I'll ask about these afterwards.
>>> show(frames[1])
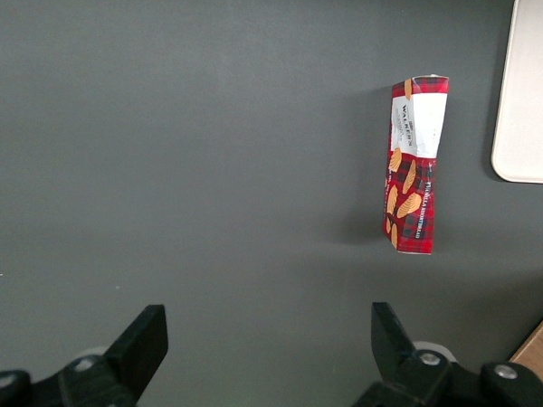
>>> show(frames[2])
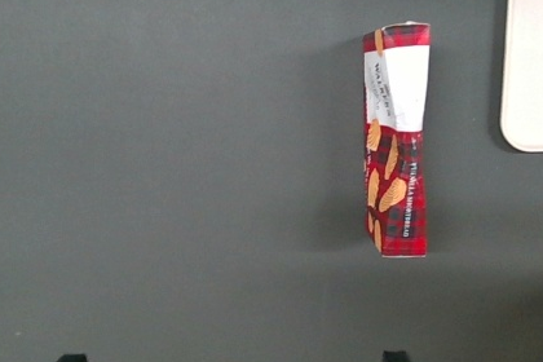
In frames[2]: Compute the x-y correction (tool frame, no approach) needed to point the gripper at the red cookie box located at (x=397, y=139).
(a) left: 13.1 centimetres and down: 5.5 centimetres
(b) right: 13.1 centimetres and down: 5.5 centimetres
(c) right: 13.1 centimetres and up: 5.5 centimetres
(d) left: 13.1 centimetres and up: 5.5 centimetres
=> c
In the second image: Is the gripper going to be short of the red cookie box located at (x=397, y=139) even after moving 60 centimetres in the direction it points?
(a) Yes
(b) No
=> b
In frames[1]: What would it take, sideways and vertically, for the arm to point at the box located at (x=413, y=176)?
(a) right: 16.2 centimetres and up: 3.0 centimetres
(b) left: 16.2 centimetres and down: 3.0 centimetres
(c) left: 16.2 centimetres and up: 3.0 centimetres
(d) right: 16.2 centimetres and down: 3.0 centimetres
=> a
